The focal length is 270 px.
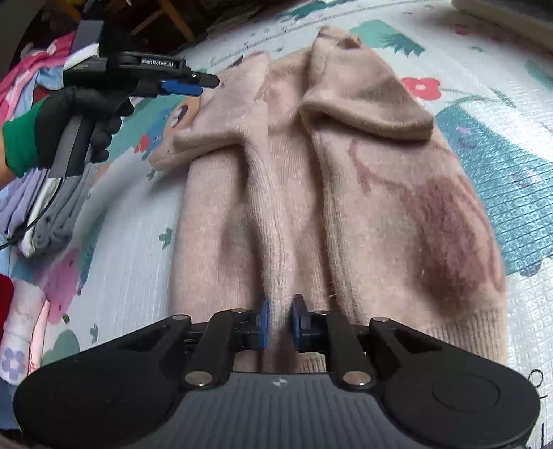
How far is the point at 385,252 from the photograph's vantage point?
0.469ft

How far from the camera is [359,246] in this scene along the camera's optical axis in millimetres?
147

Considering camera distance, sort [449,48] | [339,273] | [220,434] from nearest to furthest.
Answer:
[220,434] → [339,273] → [449,48]

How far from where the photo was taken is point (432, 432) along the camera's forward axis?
33 mm

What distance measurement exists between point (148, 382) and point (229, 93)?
0.320 m

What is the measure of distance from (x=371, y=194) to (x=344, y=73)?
172mm

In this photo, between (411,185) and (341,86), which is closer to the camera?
(411,185)

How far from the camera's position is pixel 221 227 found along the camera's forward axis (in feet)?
0.637

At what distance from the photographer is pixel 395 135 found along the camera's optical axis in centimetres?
17.4

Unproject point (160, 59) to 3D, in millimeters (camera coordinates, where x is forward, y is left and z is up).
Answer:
(224, 120, 173)

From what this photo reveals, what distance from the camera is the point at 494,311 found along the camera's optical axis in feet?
0.324

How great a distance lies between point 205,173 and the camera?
0.232 meters

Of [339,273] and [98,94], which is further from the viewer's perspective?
[98,94]

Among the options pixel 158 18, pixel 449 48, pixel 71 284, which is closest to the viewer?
pixel 449 48

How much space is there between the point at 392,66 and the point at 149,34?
1384 millimetres

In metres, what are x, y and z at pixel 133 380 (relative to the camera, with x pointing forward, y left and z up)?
(0.049, 0.034, -0.036)

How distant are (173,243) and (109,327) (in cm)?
12.8

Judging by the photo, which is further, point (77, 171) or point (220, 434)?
point (77, 171)

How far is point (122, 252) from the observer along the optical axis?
12.16 inches

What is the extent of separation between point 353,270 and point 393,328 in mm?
60

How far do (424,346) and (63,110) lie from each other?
0.330 meters

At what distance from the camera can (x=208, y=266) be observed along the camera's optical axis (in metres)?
0.178

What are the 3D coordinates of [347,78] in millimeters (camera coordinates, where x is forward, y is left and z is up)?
(247, -74, 154)
